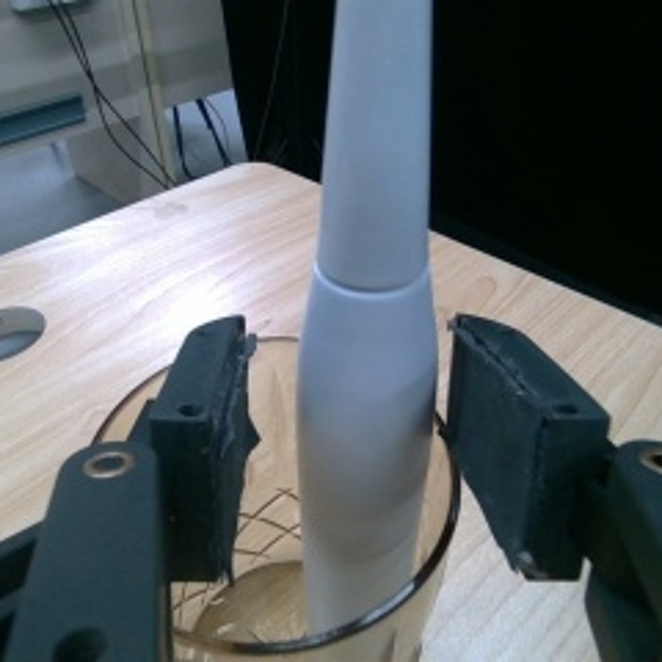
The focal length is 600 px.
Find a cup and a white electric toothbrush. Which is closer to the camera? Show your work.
Cup: at (241, 622), depth ≈ 19.0 cm
White electric toothbrush: at (370, 326), depth ≈ 7.6 cm
Depths: 7.6 < 19.0
Answer: white electric toothbrush
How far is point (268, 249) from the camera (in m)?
0.379
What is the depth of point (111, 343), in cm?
31.4
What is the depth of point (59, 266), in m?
0.379
